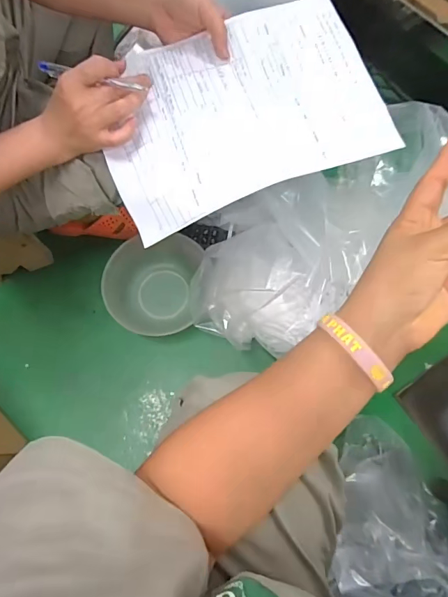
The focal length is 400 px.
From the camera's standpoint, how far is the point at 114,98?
39.1 centimetres

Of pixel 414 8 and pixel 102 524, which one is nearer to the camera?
pixel 102 524

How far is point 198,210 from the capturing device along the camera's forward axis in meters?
0.41

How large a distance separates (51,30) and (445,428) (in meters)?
0.86

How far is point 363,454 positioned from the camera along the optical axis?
60.0 cm

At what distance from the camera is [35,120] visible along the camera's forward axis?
419mm

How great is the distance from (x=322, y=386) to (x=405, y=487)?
429 mm

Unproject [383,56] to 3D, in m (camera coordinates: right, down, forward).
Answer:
(0.387, -0.589, 0.984)

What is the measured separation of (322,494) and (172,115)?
0.39 metres

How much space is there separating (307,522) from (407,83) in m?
1.03

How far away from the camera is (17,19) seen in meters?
0.57

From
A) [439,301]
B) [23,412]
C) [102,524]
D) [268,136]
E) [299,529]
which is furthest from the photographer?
[23,412]

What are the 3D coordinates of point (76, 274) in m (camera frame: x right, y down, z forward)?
(-0.286, -0.047, 0.759)

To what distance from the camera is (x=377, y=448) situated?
1.983 feet

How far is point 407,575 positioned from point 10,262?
768 millimetres

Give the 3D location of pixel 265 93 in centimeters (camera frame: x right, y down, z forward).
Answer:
(4.4, -21.6, 42.2)

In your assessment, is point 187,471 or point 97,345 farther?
point 97,345

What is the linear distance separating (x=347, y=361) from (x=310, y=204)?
1.098 ft

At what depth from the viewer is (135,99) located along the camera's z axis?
0.39m

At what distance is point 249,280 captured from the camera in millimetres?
565

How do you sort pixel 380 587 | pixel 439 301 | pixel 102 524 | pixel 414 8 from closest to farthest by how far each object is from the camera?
pixel 102 524 < pixel 439 301 < pixel 380 587 < pixel 414 8

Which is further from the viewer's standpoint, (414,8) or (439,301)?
(414,8)

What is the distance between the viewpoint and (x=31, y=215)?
53.0cm
